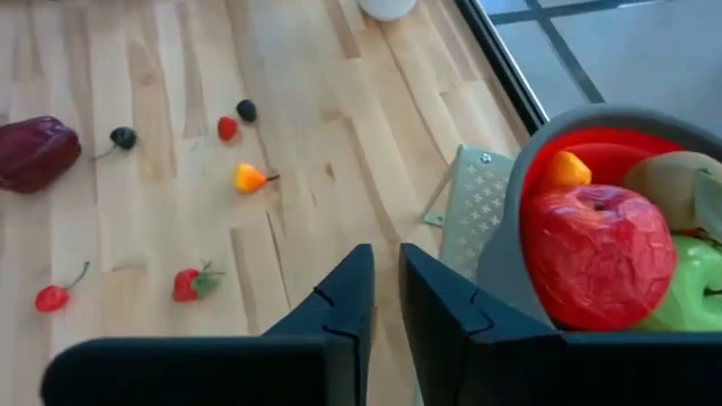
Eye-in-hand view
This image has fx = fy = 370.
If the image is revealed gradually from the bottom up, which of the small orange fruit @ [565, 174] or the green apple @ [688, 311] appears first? The green apple.
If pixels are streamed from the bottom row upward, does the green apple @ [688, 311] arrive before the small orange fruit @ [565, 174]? Yes.
